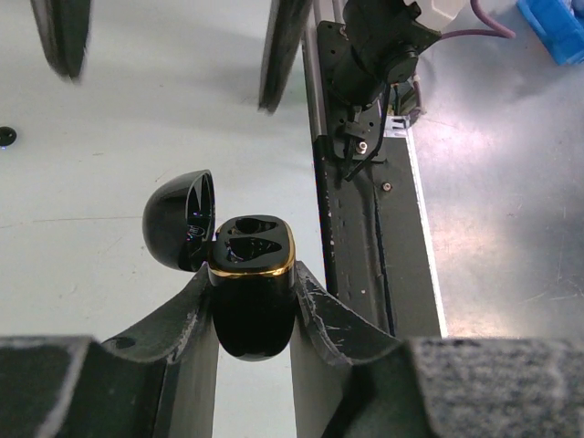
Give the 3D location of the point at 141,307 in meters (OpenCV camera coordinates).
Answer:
(-0.138, 0.081, 0.349)

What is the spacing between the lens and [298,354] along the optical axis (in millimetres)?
100

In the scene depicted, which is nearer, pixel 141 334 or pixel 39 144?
pixel 141 334

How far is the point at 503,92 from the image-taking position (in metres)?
0.600

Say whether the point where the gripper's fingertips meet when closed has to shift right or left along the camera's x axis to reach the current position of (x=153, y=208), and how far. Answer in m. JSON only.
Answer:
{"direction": "left", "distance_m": 0.021}

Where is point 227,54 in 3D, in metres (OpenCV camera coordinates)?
(-0.077, -0.196, 0.463)

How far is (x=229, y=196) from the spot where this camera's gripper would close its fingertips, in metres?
0.270

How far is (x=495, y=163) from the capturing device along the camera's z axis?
21.57 inches

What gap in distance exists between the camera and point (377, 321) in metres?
0.419

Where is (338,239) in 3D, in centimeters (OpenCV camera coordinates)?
(5.0, 2.2, 43.3)

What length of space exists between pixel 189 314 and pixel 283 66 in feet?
0.224

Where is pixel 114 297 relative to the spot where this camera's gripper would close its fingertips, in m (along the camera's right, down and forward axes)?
(-0.148, 0.052, 0.195)

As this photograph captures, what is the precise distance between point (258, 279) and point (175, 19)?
0.459 m

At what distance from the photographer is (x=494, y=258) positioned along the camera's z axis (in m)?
0.497

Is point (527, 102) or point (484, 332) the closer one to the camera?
point (484, 332)

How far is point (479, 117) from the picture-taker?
1.861 feet

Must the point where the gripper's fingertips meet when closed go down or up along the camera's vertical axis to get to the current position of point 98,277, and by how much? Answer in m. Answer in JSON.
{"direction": "down", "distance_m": 0.034}

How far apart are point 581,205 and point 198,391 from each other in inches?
25.78

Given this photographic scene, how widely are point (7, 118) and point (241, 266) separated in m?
0.387

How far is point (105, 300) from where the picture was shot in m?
0.340

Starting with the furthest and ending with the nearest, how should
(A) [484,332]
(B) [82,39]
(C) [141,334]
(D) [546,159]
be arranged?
(D) [546,159] → (A) [484,332] → (B) [82,39] → (C) [141,334]

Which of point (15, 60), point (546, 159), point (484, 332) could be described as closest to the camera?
point (15, 60)

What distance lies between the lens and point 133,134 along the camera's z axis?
0.395m

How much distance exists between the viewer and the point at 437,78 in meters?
0.563

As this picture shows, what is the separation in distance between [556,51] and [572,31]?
34 mm

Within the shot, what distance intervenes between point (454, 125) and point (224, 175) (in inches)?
12.98

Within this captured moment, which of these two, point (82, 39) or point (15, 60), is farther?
point (15, 60)
